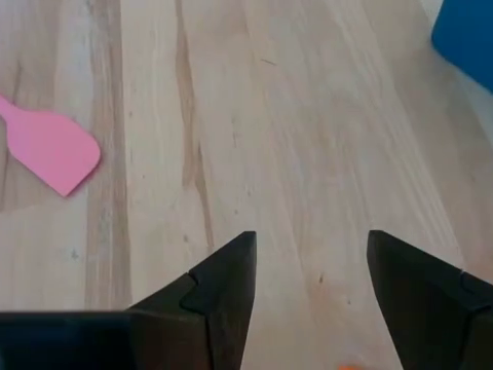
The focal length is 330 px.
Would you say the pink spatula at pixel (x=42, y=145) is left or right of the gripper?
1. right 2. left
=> 2
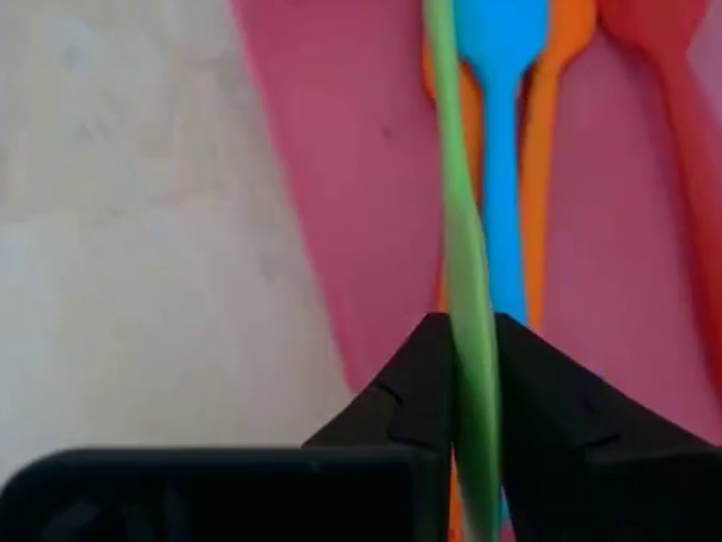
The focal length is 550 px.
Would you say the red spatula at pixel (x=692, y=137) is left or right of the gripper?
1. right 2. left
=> 1
